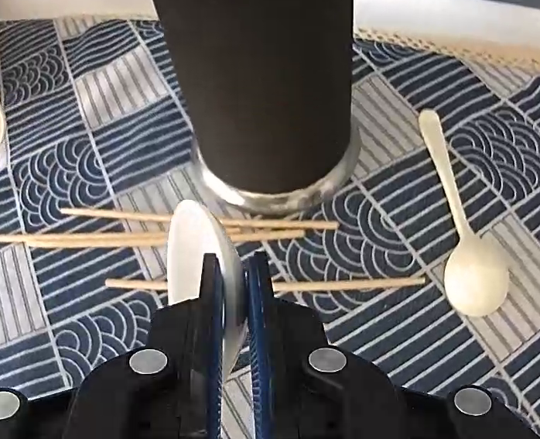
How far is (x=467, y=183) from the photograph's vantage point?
304 millimetres

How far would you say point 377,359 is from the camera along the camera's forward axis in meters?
0.253

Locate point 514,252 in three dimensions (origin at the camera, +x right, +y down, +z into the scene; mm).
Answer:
(154, 25, 274)

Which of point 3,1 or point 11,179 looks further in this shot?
point 3,1

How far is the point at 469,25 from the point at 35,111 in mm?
409

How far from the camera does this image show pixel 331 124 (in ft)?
0.892

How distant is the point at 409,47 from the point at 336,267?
0.211m

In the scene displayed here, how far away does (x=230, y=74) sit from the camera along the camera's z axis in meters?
0.221

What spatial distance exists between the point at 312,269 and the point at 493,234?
11.8cm

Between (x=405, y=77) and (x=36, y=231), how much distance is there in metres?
0.306

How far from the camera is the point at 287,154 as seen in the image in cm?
27.3

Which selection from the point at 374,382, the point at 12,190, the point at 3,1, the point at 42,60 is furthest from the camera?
the point at 3,1

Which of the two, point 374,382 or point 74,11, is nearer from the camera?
point 374,382

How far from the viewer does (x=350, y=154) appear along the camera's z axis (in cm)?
31.8

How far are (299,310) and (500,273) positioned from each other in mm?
200

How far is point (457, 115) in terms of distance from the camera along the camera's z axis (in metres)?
0.333

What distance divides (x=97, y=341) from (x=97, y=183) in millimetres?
122

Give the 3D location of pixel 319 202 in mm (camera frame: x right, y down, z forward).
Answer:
(32, -11, 309)

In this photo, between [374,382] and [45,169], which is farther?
[45,169]

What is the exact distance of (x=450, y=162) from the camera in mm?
311

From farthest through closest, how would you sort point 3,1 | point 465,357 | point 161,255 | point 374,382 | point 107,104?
point 3,1
point 107,104
point 161,255
point 465,357
point 374,382

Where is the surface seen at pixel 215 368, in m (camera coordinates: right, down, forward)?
(-0.010, 0.028, 0.086)

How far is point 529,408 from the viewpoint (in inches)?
8.85
